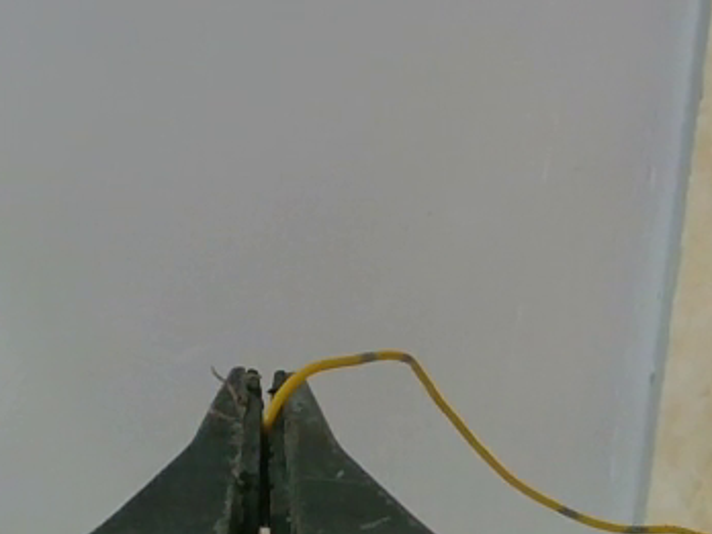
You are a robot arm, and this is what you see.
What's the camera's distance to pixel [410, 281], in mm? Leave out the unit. 584
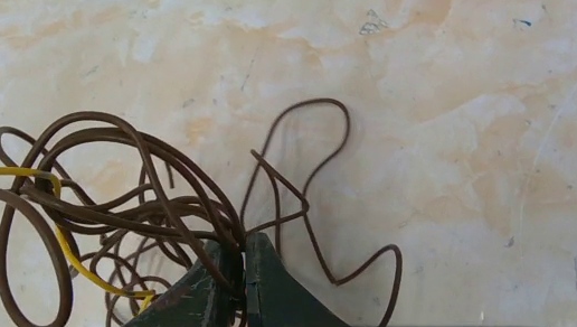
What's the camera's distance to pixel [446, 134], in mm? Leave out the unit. 187
